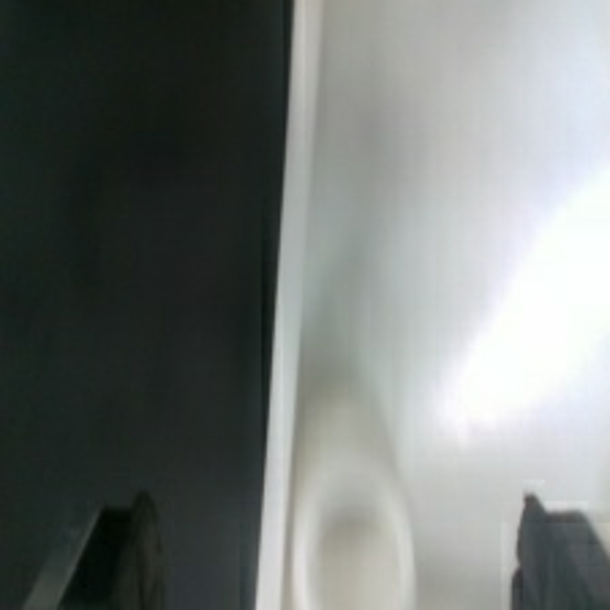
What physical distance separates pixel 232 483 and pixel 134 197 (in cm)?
7.4

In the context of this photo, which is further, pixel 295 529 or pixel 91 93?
pixel 295 529

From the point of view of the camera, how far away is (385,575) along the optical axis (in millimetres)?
180

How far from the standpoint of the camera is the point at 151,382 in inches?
6.57

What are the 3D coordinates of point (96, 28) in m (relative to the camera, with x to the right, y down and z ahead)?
(-0.072, -0.052, 0.146)

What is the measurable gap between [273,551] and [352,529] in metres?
0.03

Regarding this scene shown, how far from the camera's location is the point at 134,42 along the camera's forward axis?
0.482 feet

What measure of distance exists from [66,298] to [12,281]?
0.067ft

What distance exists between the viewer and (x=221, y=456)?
0.571 feet

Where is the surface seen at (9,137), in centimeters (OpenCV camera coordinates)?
(-10.6, -3.2, 15.2)

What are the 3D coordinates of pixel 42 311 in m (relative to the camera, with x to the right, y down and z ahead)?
(-0.101, 0.002, 0.164)

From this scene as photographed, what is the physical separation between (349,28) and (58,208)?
11.1 centimetres

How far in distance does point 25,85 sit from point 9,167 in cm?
1.8

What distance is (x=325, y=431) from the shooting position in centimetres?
17.2

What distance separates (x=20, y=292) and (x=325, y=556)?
0.434 ft

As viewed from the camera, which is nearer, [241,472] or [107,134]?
[107,134]

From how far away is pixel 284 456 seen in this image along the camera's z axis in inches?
6.86

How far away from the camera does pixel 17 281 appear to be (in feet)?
0.53

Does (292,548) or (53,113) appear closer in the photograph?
(53,113)

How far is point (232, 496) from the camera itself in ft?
0.58

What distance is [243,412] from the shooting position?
0.17 m
